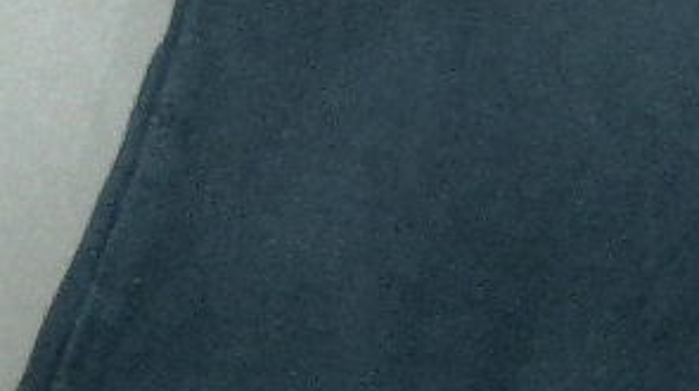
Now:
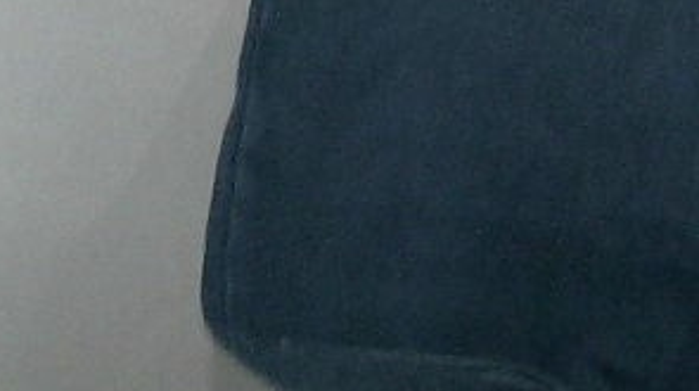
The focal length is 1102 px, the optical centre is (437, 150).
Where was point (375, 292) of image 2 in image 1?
out of view
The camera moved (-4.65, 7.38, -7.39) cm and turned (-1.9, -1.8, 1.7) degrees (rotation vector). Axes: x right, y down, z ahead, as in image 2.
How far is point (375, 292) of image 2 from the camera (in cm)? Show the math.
Match in image 1: out of view, so can't triangulate
Depth by eye: about 20.5 cm
